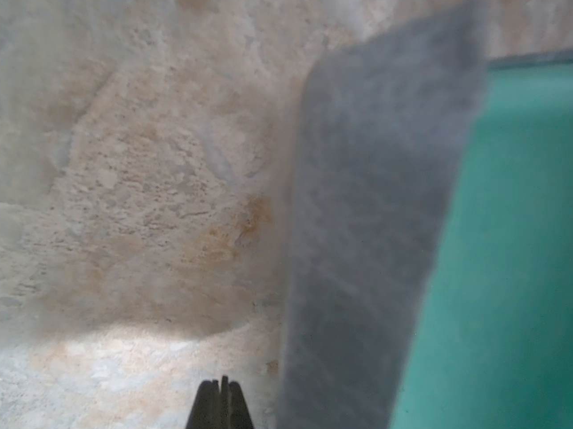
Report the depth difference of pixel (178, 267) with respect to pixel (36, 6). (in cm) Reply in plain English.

Relative to pixel (36, 6), pixel (178, 267) is further back by 3.1 cm.

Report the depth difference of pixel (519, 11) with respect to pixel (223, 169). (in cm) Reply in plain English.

Relative to pixel (223, 169), pixel (519, 11) is further back by 2.2 cm.

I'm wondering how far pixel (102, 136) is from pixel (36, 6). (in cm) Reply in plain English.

The real-world distance between pixel (36, 6) and pixel (102, 136) is approximately 2.8 cm.

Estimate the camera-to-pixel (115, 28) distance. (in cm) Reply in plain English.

The distance from the camera to pixel (115, 28) is 6.3 cm.

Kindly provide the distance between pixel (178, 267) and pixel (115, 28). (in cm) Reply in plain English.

Between pixel (178, 267) and pixel (115, 28), the distance is 6.1 cm.

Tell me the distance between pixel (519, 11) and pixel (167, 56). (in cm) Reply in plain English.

The Euclidean distance from pixel (519, 11) to pixel (167, 56) measures 10.4 cm.

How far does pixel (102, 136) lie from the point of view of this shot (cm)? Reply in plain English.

Pixel (102, 136) has a depth from the camera of 6.8 cm.

